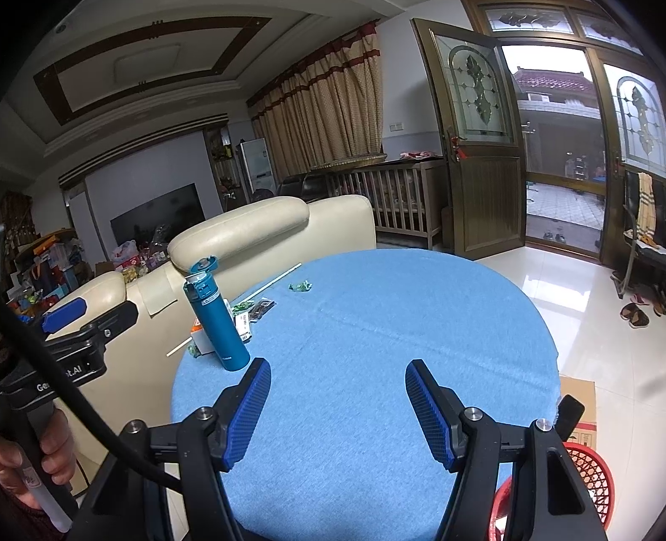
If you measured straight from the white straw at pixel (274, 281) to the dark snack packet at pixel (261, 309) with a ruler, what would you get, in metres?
0.176 m
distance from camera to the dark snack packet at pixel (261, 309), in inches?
27.3 in
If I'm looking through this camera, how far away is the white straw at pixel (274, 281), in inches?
33.6 in
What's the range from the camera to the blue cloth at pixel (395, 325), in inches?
20.6 in
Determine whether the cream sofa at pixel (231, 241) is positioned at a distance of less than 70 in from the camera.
Yep
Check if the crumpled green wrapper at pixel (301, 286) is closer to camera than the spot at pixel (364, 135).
Yep
